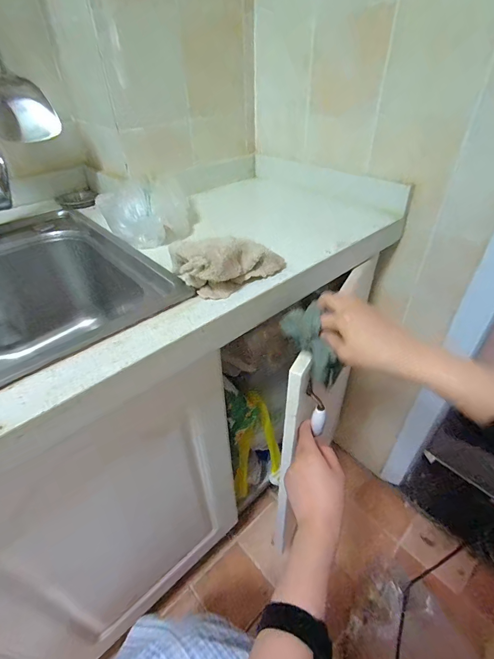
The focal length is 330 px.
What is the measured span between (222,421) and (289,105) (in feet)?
2.063

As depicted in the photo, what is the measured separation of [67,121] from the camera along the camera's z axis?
68.3 centimetres

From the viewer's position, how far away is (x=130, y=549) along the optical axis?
610mm

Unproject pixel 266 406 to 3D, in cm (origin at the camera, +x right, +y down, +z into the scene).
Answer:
(4.0, 15.5, 67.3)

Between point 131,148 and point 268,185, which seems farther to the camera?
point 268,185

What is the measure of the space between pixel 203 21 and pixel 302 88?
0.696ft

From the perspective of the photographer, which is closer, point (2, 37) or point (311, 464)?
point (311, 464)

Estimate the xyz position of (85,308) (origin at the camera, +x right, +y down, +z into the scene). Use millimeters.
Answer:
(-319, -42, 658)

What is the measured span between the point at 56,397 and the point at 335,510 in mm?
321

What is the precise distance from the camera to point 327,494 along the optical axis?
15.35 inches

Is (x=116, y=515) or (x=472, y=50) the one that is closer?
(x=472, y=50)

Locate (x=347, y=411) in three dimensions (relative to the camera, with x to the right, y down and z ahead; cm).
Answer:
(28.6, 23.1, 94.6)

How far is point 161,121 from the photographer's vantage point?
62.9 cm

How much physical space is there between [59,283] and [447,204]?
694 mm

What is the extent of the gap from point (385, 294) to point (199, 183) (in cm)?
44.6

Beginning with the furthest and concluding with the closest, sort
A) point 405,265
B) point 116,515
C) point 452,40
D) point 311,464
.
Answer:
point 405,265, point 116,515, point 452,40, point 311,464

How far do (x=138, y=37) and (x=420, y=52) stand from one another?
0.448m

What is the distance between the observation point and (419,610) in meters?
0.683

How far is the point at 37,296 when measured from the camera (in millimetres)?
617

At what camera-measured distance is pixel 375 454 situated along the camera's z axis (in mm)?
969

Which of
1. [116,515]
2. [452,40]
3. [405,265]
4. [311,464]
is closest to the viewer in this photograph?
[311,464]

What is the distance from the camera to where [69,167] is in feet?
2.408

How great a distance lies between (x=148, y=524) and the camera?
61.7 centimetres
